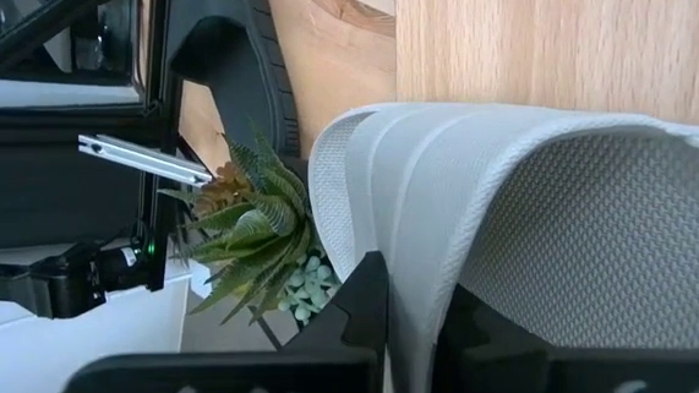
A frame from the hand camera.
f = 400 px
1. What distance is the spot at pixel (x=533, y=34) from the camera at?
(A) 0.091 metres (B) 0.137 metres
B
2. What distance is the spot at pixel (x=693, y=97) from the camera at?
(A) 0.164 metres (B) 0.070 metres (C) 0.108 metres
C
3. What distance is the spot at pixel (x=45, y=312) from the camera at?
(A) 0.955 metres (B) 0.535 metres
B
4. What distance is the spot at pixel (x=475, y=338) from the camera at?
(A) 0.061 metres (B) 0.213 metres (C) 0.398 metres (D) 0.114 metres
A
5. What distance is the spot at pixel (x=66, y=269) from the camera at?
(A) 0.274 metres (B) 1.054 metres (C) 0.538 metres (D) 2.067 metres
C
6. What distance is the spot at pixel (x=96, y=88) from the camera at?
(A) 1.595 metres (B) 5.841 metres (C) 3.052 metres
C
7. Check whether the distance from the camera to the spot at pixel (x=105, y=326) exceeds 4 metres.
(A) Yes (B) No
B
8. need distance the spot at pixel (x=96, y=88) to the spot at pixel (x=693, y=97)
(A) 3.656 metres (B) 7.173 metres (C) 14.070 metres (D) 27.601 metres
A
